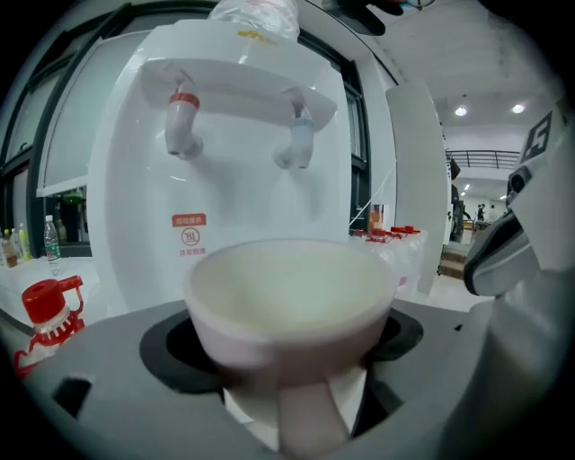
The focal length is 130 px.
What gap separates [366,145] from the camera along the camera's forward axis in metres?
1.078

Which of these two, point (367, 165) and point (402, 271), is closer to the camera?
point (402, 271)

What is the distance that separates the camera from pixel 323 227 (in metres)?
0.174

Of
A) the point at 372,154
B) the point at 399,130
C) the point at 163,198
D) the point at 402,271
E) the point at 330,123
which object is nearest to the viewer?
the point at 163,198

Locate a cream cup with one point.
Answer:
(289, 301)

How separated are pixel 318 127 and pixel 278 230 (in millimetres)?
147

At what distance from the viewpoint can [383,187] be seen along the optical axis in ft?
3.284

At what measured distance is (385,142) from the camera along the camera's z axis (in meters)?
0.937

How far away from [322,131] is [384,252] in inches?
22.10

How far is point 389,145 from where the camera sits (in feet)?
2.996

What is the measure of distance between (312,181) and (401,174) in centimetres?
122.6

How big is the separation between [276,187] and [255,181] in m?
0.024

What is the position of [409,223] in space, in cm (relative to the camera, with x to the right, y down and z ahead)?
(97.0, -5.3, 87.2)

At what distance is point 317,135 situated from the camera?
15.6 centimetres

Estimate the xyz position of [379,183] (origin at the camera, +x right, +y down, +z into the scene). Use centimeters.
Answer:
(82.9, -41.9, 105.7)

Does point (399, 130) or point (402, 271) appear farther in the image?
point (399, 130)

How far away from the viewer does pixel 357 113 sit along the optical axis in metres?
1.036

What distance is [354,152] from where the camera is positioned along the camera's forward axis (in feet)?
3.665

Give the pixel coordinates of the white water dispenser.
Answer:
(229, 153)
